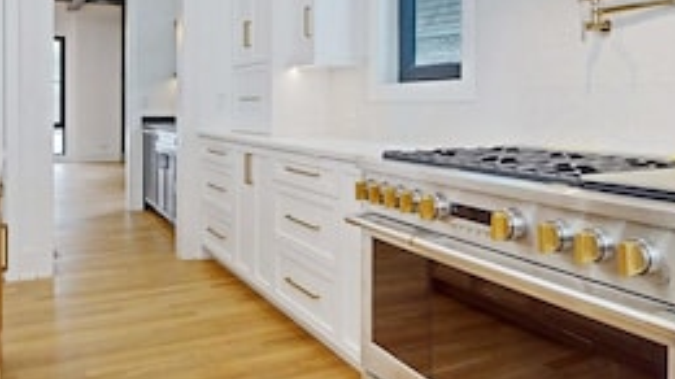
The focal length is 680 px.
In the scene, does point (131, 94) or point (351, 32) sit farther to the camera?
point (131, 94)

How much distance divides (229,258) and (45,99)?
142cm

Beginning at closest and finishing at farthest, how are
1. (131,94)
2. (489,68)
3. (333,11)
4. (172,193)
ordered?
(489,68)
(333,11)
(172,193)
(131,94)

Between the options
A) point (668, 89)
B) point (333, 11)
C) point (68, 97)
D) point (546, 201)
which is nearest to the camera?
point (546, 201)

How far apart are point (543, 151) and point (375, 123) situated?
122cm

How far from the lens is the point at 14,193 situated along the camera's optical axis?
3.87 metres

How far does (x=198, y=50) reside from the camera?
14.0 ft

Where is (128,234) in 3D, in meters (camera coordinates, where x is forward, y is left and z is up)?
(5.13, 1.56, -0.31)

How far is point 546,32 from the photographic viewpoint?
223 cm

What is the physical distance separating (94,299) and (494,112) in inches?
88.5

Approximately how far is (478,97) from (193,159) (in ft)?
7.61

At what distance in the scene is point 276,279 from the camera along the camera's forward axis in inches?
124

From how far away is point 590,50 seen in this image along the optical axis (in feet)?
6.85

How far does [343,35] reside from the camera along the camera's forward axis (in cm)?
325

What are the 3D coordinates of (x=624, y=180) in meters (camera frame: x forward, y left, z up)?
(1.36, -0.57, 0.03)

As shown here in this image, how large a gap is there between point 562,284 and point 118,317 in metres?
2.37

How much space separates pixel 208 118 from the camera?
171 inches

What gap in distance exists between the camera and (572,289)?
1.42 m

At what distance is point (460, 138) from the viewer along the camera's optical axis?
2643 mm

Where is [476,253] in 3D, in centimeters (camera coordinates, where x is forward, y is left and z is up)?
(168, -34, -14)

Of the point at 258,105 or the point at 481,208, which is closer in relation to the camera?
the point at 481,208

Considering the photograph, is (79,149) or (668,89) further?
(79,149)

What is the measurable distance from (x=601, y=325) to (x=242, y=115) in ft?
10.4
